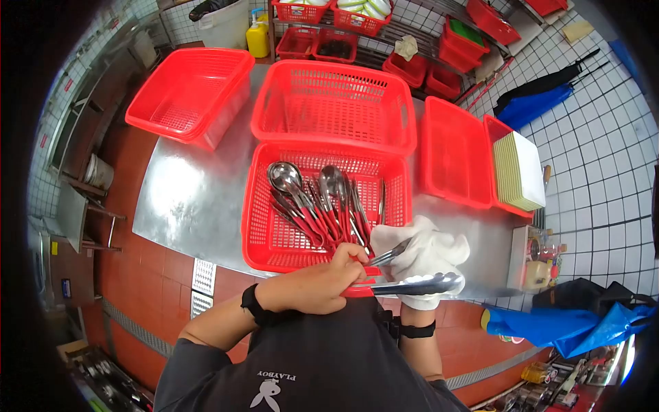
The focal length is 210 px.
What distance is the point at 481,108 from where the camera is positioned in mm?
1416

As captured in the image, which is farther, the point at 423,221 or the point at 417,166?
the point at 417,166

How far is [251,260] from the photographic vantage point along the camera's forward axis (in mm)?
459

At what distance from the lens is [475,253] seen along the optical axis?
763mm

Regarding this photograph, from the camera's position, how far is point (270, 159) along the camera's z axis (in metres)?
0.64

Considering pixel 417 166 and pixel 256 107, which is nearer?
pixel 256 107

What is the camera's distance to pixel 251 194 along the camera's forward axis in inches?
19.05

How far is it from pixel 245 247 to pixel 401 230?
35.7 cm

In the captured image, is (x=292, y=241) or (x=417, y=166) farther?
(x=417, y=166)

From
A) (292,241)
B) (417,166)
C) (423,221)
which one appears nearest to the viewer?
(423,221)

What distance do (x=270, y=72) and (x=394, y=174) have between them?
19.57 inches

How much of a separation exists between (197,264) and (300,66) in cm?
143.5

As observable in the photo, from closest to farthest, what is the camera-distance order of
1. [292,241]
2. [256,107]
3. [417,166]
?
[256,107]
[292,241]
[417,166]

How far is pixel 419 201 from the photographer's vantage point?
29.09 inches

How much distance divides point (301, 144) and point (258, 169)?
0.435 feet

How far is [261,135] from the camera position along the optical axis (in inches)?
19.01

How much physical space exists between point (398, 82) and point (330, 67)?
237mm

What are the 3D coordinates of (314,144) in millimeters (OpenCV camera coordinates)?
(-91, -185, 550)

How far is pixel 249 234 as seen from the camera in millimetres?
477

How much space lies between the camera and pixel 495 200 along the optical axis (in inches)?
25.83

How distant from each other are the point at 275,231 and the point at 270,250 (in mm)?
60

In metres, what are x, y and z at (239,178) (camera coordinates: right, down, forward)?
(-0.347, -0.110, 0.605)

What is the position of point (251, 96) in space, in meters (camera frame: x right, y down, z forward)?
(-0.346, -0.417, 0.620)
